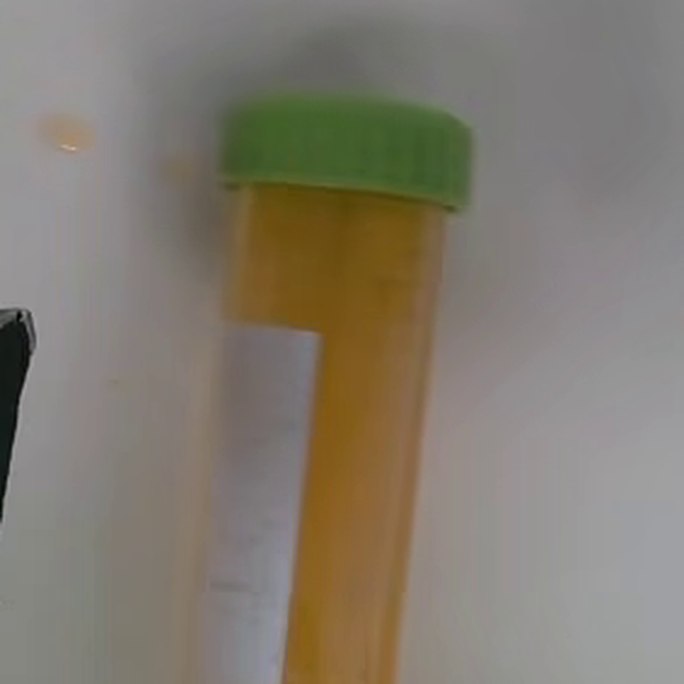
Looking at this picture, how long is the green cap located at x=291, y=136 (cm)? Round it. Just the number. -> 3
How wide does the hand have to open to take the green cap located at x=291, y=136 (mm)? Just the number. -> 12
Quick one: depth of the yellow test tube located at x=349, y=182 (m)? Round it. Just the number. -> 0.12
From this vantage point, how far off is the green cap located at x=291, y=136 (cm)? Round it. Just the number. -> 12
